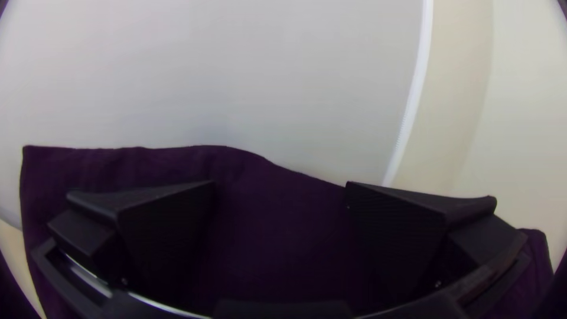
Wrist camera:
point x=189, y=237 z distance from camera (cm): 7.3
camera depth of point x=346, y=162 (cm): 40.4
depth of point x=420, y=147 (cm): 42.5
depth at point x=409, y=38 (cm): 33.2
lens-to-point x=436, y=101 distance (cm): 37.9
